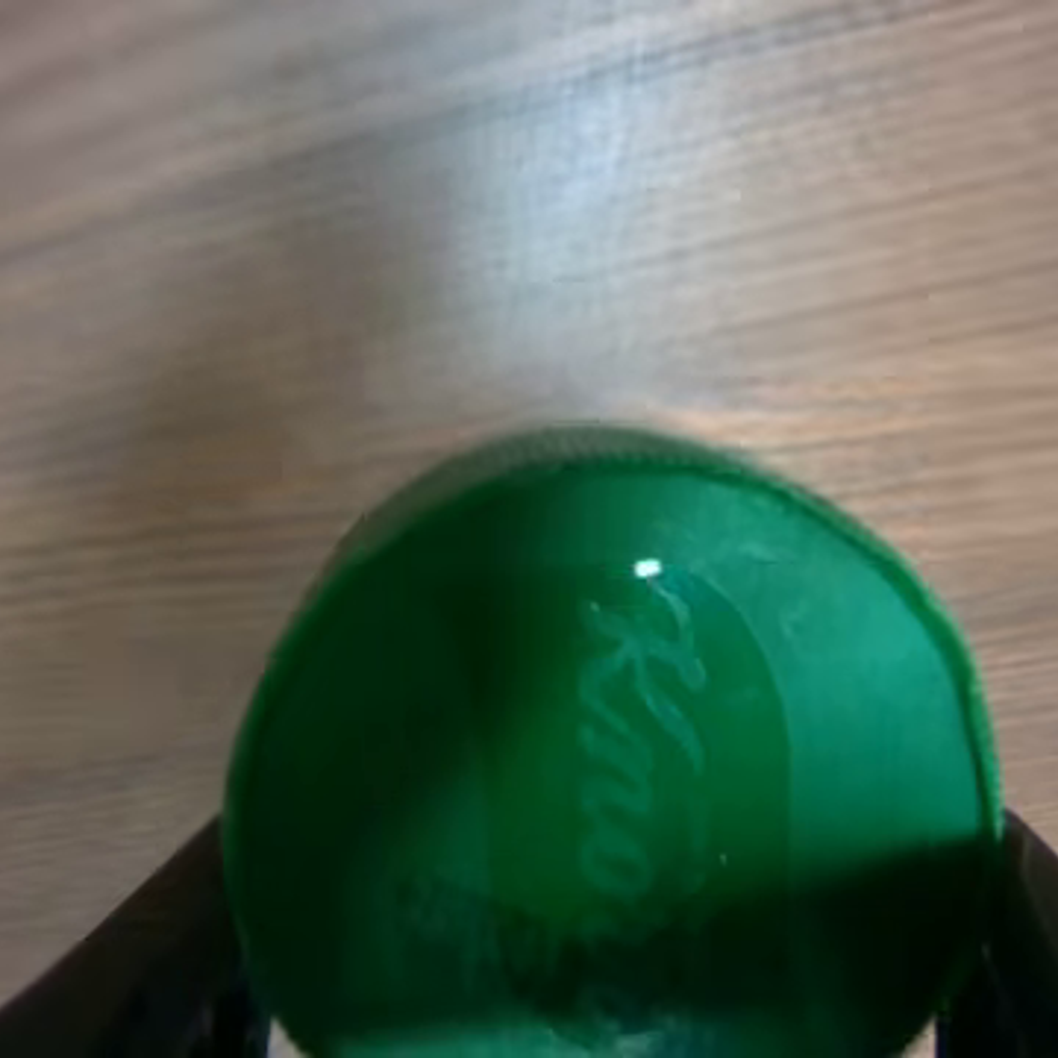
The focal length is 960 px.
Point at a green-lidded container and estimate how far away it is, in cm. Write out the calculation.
Position in the image: (615, 806)
Endpoints: (238, 744), (988, 738)
Span in the image = sqrt((988 - 238)**2 + (744 - 738)**2) = 750 px
Actual span ~ 5.9 cm
Distance = focal length * actual span / span in the image = 960 * 5.9 / 750 = 7.6 cm
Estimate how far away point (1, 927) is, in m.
0.26
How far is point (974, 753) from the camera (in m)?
0.08
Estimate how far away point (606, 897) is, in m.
0.07
